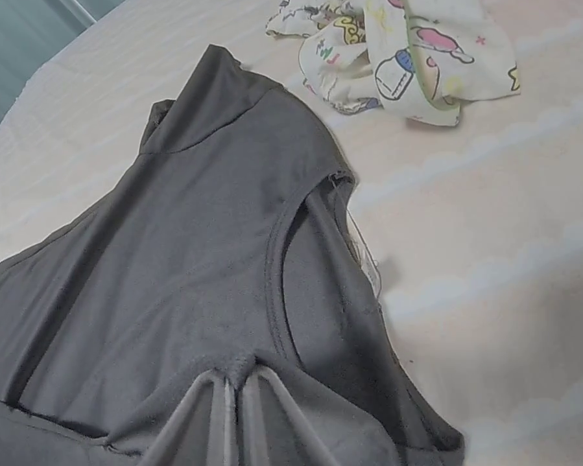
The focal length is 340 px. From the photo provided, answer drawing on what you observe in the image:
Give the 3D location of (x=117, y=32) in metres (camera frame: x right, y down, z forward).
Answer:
(-0.452, -0.539, 0.723)

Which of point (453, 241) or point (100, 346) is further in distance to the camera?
point (100, 346)

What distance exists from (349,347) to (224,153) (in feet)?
0.640

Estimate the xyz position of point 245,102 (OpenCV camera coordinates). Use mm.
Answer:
(-42, -125, 307)

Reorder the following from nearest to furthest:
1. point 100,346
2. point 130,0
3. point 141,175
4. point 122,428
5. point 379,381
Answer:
point 379,381
point 122,428
point 100,346
point 141,175
point 130,0

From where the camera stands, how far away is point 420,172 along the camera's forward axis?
0.221 metres

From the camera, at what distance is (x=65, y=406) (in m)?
0.232

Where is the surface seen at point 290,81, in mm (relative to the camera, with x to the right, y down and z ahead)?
(3, -147, 311)

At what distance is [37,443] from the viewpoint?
0.221 metres

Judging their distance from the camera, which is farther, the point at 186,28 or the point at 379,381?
the point at 186,28

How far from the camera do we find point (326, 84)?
0.246 meters

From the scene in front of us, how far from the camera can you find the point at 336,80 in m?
0.242

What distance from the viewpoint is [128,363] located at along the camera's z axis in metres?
0.230

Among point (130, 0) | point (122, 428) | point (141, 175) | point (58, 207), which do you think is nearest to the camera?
point (122, 428)

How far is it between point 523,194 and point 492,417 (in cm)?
12.4

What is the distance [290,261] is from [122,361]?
15.1 cm

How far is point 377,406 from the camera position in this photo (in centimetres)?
16.4

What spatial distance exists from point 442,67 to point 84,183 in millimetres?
425

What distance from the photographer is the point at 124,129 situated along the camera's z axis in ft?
1.359

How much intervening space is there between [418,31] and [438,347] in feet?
0.665

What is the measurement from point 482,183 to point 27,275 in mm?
477

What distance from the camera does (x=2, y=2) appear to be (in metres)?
0.982

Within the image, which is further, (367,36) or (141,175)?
(141,175)
